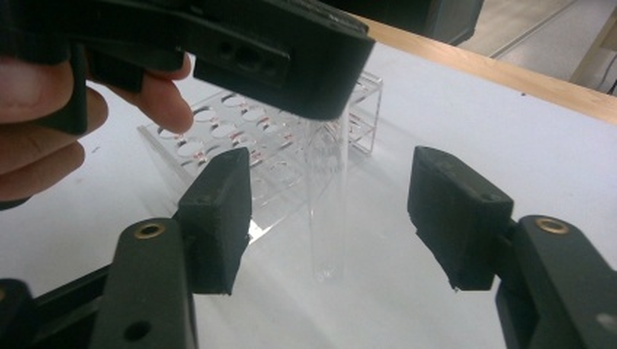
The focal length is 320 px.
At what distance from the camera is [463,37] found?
1.747 metres

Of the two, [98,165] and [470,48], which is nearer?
[98,165]

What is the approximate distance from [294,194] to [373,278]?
88 mm

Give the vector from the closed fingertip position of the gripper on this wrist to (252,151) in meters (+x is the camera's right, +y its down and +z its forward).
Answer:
(-0.042, -0.022, 0.076)

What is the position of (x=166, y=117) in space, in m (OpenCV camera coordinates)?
(-0.058, -0.024, 0.130)

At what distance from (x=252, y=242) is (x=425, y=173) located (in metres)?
0.156

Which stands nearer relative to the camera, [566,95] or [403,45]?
[566,95]

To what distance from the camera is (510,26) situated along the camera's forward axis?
2089mm

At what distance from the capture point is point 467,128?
0.301m

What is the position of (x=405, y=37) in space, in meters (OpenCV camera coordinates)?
(0.153, -0.217, 0.492)

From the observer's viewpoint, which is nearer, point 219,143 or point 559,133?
point 219,143

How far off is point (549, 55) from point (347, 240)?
2.211m

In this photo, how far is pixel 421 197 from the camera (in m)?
0.097

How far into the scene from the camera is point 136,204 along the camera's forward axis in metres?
0.251

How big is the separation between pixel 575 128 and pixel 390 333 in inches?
10.70

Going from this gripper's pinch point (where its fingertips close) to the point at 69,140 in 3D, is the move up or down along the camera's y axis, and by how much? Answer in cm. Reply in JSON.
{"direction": "up", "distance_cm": 2.1}

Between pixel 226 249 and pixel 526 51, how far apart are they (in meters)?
2.321

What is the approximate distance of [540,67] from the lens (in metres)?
1.718

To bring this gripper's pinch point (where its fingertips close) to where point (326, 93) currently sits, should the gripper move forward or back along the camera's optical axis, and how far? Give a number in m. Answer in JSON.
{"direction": "back", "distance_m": 0.034}

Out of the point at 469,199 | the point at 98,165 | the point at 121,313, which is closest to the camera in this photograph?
the point at 121,313

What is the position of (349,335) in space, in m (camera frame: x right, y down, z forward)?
(0.024, 0.091, 0.180)

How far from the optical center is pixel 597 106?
1.155 ft

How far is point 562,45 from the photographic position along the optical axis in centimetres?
188.0

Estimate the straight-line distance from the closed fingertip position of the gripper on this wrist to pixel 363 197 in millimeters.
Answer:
140

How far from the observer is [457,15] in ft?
5.154

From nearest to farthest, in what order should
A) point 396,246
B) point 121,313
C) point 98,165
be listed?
1. point 121,313
2. point 396,246
3. point 98,165

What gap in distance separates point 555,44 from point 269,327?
246.3 centimetres
